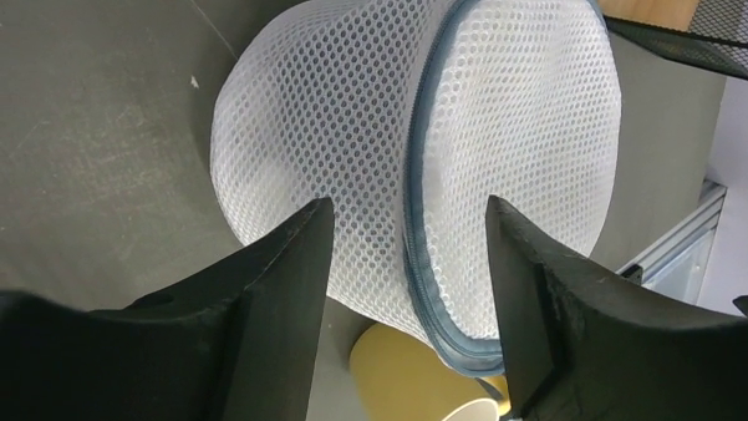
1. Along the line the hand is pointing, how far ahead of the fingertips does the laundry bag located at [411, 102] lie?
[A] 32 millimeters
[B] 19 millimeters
[A]
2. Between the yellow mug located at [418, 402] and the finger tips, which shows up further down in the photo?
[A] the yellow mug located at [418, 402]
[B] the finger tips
[A]
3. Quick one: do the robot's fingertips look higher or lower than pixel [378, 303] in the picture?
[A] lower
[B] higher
[B]
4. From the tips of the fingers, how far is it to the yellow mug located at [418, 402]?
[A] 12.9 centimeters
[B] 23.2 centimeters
[B]
